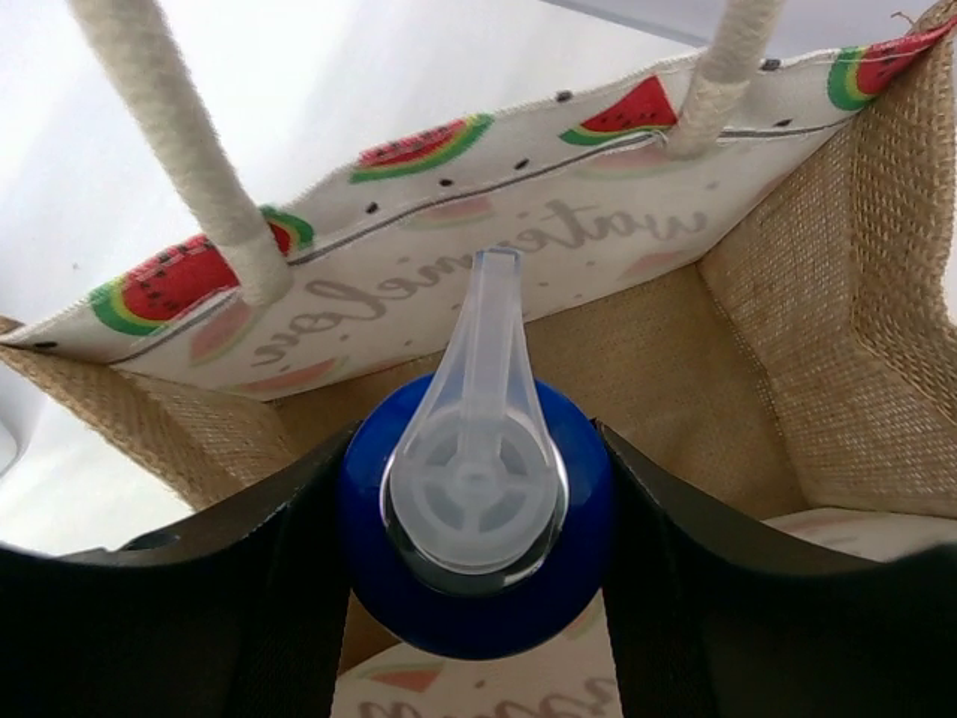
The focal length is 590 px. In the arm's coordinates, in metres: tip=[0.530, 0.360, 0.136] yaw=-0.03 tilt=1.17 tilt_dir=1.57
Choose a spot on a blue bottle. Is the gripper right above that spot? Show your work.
Blue bottle: pixel (473, 497)
Going straight down, the gripper lands at: (480, 428)
Error right in the image ~ 0.003 m
Error up in the image ~ -0.020 m
Image right, in the arm's axes = (cos(yaw), sin(yaw)) = (cos(-0.03), sin(-0.03)) = (1.000, -0.030)
Image up, in the arm's axes = (-sin(yaw), cos(yaw)) = (0.030, 1.000)
Move = error right * image right + error up * image up = 0.003 * (1.000, -0.030) + (-0.020) * (0.030, 1.000) = (0.002, -0.020) m
Target = tip + move = (0.530, 0.360) + (0.002, -0.020) = (0.532, 0.340) m
Length of the move = sqrt(0.002**2 + (-0.020)**2) = 0.02010 m
Lined up (within 0.02 m)? 0.02010 >= 0.02, so no
